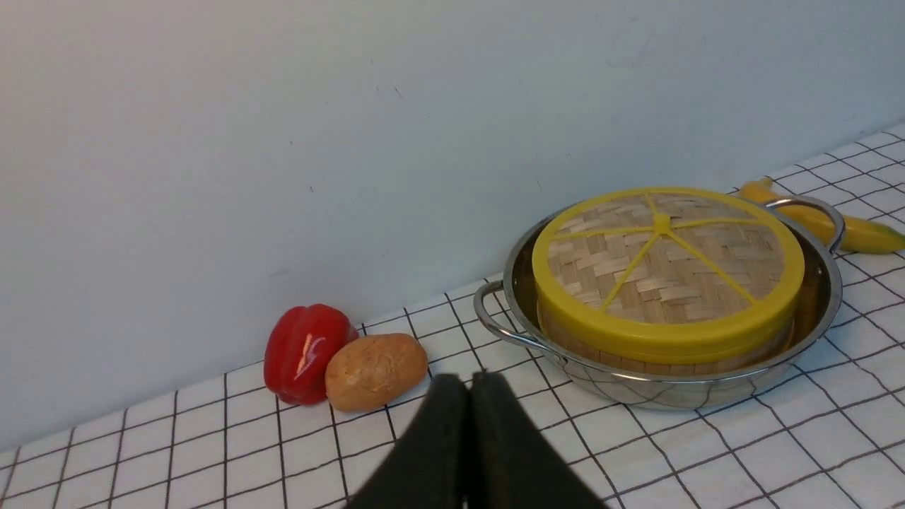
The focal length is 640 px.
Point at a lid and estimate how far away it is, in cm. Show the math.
Position in the image: (667, 264)
Edges: (534, 275), (802, 275)
Size in pixels = 802 - 534 = 268 px
Real size ~ 20.5 cm
Depth = focal length * real size / size in pixels = 640 * 20.5 / 268 = 49.0 cm
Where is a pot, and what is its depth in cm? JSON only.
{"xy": [652, 391], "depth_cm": 47.0}
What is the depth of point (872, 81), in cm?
78.9
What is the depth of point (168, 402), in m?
0.613
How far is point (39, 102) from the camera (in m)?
0.477
